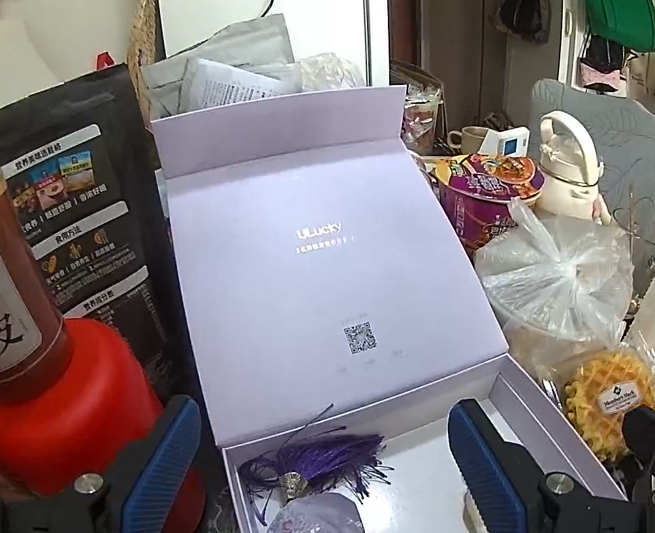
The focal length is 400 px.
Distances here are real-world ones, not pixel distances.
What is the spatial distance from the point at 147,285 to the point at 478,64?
309.6 centimetres

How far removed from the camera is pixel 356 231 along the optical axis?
1.019 ft

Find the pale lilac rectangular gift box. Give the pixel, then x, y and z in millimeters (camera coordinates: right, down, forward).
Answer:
[550,437], at (163, 120, 238)

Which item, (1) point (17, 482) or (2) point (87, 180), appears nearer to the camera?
(1) point (17, 482)

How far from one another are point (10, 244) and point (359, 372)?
0.216 metres

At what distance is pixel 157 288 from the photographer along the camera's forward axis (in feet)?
0.891

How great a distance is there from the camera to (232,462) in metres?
0.232

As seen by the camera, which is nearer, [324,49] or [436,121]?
[436,121]

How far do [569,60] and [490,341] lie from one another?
1.824 meters

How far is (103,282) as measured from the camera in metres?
0.234

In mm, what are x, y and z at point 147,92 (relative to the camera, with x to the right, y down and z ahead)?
(-227, -226, 443)

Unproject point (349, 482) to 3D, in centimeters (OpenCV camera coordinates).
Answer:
(1.6, 15.3, 25.6)

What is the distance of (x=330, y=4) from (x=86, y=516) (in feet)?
3.068

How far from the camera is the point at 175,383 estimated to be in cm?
30.5

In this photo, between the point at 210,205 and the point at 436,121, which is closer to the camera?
the point at 210,205

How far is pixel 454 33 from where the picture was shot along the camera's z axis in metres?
2.749

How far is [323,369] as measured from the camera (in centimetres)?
25.7

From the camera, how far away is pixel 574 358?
0.268 metres
